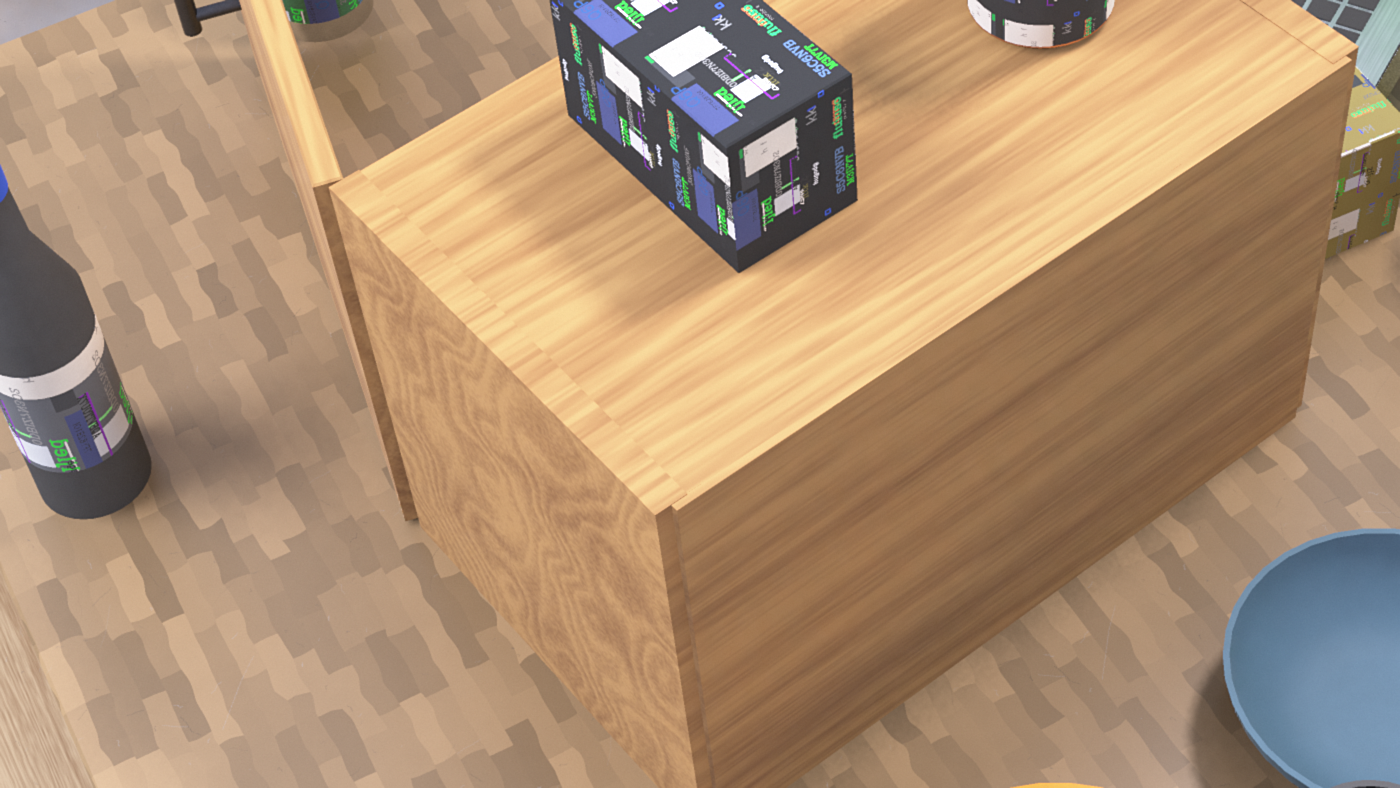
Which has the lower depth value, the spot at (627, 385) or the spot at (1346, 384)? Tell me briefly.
Looks like the spot at (627, 385).
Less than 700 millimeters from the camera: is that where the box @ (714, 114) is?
no
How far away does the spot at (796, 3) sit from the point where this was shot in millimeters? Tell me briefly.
1184 millimeters from the camera.
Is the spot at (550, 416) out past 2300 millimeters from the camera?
no
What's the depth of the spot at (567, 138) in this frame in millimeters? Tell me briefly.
1140 millimeters.
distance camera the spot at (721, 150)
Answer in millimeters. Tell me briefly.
1028 millimeters from the camera.
